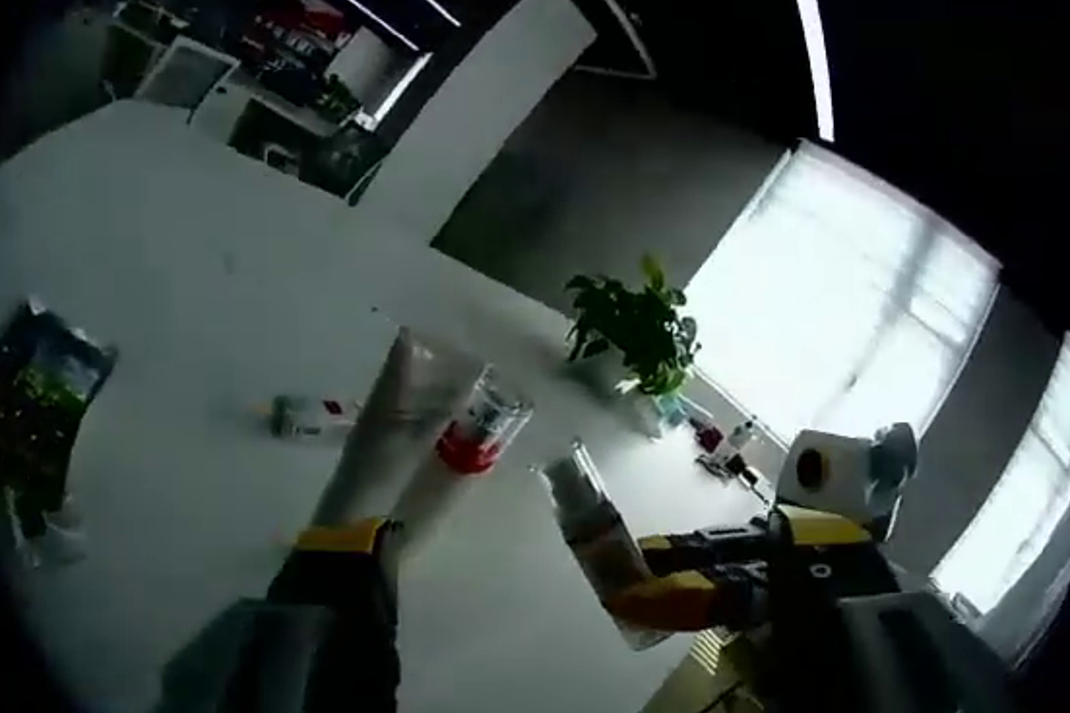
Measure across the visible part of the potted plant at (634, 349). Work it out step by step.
Actual span ≈ 32.4 cm
Endpoints: (615, 280), (648, 395)
Span in the image = √((648 − 615)² + (395 − 280)²) = 120 px
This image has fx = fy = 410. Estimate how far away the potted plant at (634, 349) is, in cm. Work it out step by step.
Depth = focal length × actual span ÷ span in the image = 410 × 32.4 ÷ 120 = 110.7 cm
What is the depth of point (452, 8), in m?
3.637
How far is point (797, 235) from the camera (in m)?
2.439
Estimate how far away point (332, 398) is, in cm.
34.3
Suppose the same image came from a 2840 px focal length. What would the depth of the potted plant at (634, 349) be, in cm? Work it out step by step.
Depth = focal length × actual span ÷ span in the image = 2840 × 32.4 ÷ 120 = 766.8 cm
